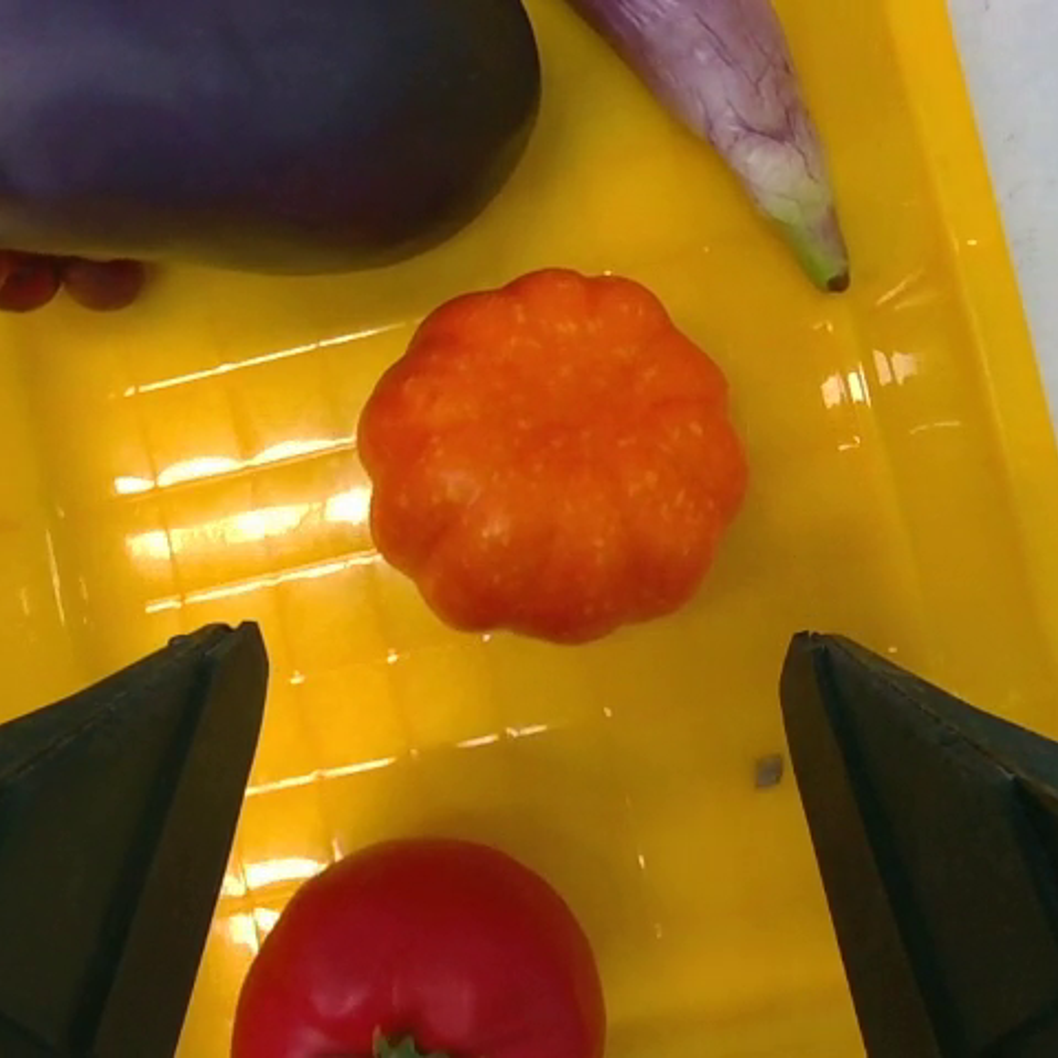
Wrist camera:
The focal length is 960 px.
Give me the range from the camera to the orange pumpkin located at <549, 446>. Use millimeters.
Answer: 183 millimeters
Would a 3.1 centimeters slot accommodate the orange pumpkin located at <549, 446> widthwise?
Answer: nope
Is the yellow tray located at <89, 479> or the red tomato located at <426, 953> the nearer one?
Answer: the red tomato
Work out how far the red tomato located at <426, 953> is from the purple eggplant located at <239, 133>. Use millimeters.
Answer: 156 millimeters
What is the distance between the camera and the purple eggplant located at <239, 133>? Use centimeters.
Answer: 16.7 centimeters
